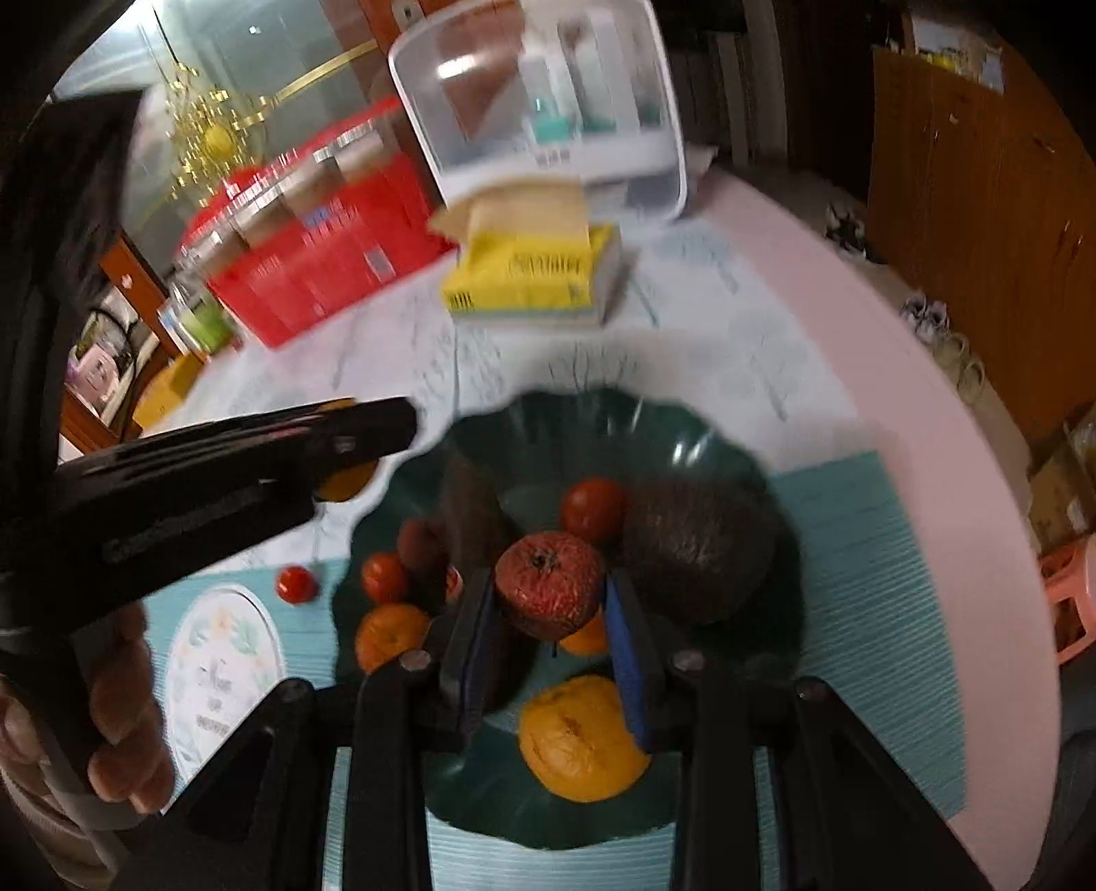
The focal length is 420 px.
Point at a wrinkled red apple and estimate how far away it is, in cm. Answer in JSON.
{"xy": [550, 584], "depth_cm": 10.8}
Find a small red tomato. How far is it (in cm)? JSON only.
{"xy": [296, 583], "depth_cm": 22.9}
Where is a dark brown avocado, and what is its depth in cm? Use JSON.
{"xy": [692, 549], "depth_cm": 14.3}
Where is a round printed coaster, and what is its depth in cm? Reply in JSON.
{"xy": [223, 658], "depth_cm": 23.0}
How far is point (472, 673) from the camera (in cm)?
7.9
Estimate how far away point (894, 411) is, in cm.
20.5
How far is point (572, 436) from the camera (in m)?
0.239
